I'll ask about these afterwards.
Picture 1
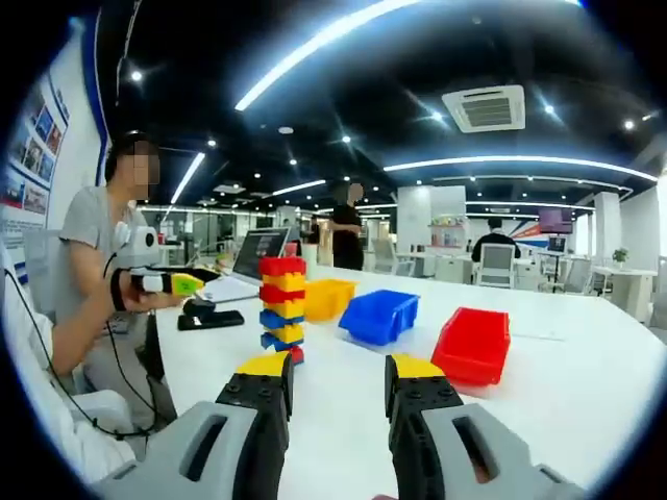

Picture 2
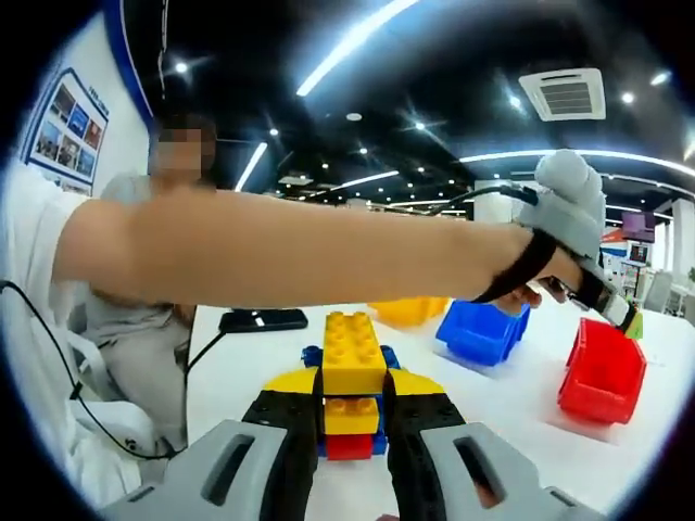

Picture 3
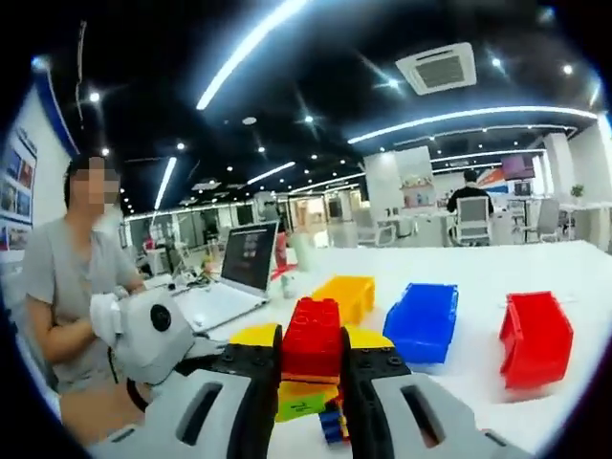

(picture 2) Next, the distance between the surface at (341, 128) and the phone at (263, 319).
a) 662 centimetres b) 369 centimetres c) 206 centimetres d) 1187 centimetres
b) 369 centimetres
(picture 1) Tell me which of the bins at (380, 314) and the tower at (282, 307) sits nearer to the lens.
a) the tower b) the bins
a) the tower
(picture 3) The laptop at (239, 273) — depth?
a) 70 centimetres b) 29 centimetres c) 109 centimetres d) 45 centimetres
a) 70 centimetres
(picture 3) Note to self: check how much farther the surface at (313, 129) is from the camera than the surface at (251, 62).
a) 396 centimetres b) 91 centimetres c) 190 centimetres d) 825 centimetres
c) 190 centimetres
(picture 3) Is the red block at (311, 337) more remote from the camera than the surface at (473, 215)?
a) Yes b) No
b) No
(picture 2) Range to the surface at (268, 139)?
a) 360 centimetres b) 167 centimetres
a) 360 centimetres
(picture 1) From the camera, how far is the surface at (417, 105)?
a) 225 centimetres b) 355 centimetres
a) 225 centimetres
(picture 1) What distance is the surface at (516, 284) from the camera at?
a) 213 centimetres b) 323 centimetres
a) 213 centimetres
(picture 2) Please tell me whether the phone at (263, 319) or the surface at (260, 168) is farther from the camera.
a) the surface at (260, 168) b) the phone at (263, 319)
a) the surface at (260, 168)
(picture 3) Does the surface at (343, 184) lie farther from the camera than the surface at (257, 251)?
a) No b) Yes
b) Yes
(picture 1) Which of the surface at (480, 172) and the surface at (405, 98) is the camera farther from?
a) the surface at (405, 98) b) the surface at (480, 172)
b) the surface at (480, 172)
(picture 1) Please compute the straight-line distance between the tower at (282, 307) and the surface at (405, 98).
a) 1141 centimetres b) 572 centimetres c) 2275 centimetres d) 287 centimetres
d) 287 centimetres
